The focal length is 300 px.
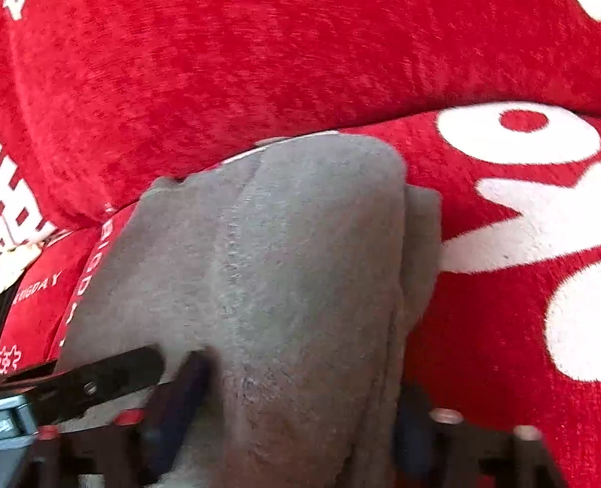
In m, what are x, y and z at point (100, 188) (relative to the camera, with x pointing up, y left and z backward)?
(0.073, 0.236, -0.302)

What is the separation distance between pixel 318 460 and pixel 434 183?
6.00 inches

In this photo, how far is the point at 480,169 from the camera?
15.5 cm

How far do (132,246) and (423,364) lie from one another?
20.0 centimetres

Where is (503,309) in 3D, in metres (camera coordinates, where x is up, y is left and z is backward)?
(-0.026, -0.091, -0.111)

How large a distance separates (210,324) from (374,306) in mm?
67

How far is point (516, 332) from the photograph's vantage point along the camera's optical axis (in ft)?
0.337

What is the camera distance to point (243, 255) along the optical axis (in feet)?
0.425

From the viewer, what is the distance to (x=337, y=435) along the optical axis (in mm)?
80

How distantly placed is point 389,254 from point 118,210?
14.16 inches

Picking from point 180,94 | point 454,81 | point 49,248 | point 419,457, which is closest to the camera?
point 419,457

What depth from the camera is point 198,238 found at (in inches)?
6.65

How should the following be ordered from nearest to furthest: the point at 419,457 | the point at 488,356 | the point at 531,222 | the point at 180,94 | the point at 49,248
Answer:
the point at 419,457, the point at 488,356, the point at 531,222, the point at 180,94, the point at 49,248

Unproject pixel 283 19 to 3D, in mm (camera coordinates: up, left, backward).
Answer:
(132, 8, -141)

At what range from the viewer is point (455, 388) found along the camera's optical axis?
0.334 feet

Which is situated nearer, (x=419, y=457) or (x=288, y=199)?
(x=419, y=457)

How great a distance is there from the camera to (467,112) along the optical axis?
16.8cm

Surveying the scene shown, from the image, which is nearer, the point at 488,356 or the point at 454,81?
the point at 488,356

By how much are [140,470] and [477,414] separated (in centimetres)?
11.9

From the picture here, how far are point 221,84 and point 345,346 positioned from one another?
7.22 inches

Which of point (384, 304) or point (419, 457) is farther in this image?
point (384, 304)

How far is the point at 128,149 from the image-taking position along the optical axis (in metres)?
0.242

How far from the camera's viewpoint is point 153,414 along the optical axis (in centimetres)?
7.1
